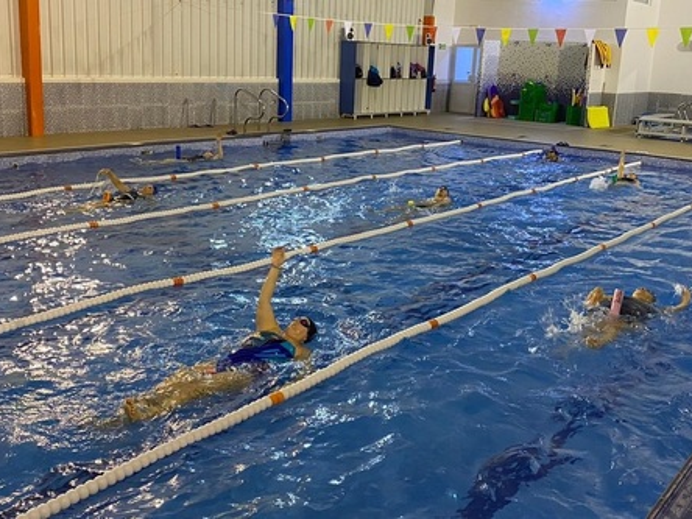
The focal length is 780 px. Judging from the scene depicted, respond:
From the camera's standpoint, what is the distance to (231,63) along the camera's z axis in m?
16.9

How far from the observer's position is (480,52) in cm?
2383

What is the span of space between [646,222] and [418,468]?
729 centimetres

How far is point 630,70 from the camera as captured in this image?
71.0 ft

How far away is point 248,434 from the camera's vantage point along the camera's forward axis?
4247mm

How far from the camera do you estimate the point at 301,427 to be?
438cm

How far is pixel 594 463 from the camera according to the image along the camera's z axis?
409cm

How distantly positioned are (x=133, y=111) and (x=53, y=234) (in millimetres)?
7654

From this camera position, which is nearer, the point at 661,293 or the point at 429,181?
the point at 661,293

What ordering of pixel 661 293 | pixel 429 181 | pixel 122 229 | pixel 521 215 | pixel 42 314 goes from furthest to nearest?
1. pixel 429 181
2. pixel 521 215
3. pixel 122 229
4. pixel 661 293
5. pixel 42 314

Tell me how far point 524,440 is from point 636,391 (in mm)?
1116

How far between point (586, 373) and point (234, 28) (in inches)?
531

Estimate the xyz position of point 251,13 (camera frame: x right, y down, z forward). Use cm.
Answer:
(-206, -539, 1705)

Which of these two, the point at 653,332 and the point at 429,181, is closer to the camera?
the point at 653,332

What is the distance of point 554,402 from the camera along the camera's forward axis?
481cm

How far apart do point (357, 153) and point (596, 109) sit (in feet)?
30.6

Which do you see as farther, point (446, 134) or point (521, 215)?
point (446, 134)

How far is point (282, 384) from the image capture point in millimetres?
4869

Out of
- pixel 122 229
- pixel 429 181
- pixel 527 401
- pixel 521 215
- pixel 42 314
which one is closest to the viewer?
pixel 527 401

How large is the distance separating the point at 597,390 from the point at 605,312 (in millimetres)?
1222

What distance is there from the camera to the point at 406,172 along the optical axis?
1329 cm

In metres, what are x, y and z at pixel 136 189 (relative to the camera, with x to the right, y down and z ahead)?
(-2.77, -0.93, 10.34)

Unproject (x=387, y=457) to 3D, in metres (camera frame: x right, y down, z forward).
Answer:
(0.22, 1.05, 4.12)
